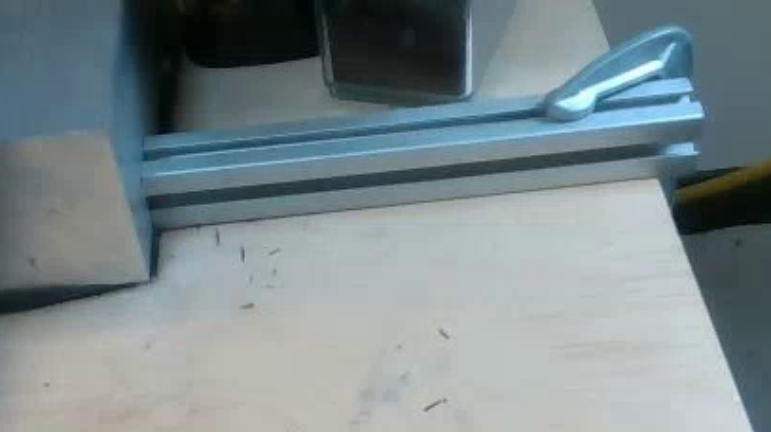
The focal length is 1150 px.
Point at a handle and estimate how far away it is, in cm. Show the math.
Position in the image: (658, 54)
Opposite edges: (544, 102), (692, 44)
Size in the image = √((692 − 544)² + (102 − 44)²) = 159 px
Physical size ≈ 7.2 cm
Depth = focal length × physical size / size in the image = 1150 × 7.2 / 159 = 52.1 cm
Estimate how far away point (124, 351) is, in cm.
46.3
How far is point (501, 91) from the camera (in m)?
0.560
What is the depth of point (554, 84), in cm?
56.0
